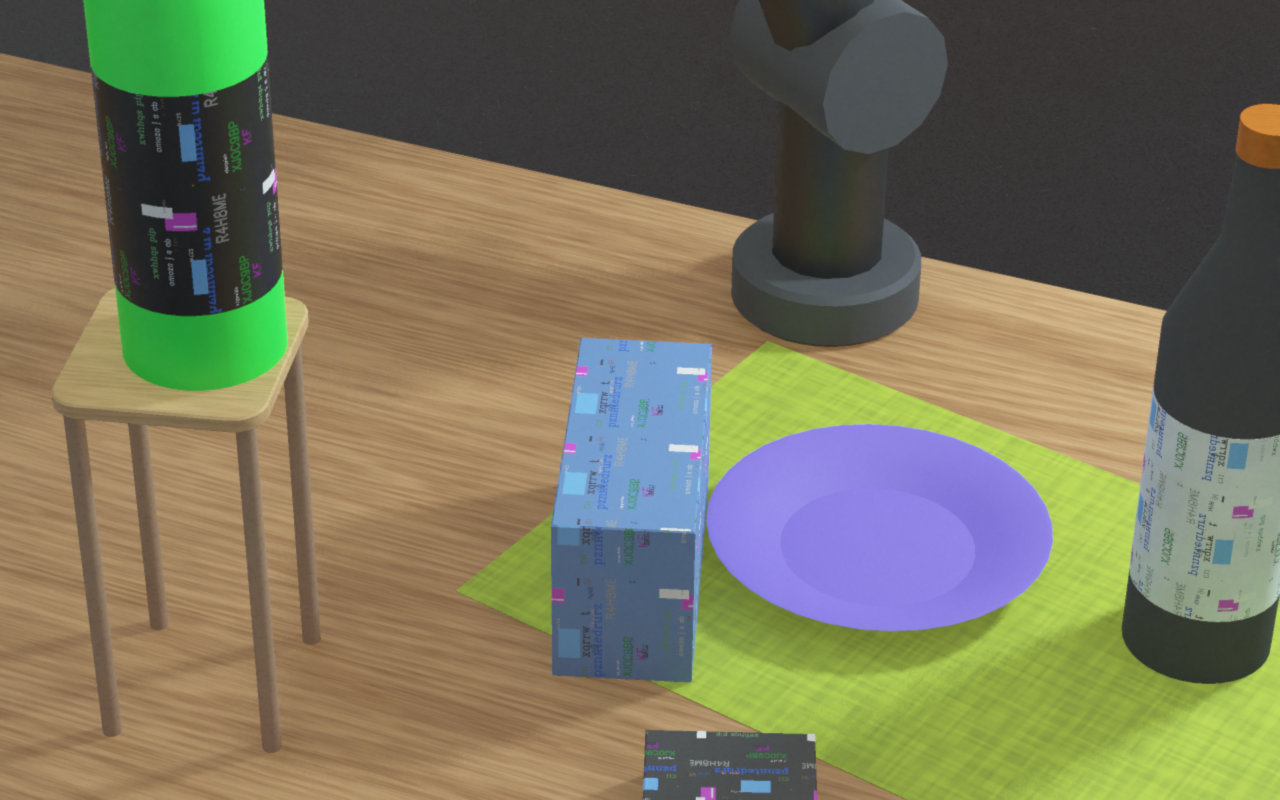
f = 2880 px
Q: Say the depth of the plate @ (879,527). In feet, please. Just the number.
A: 5.1
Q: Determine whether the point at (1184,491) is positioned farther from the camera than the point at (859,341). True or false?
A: False.
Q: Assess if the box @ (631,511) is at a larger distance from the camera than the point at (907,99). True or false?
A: False.
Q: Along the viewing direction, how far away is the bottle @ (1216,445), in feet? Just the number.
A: 4.5
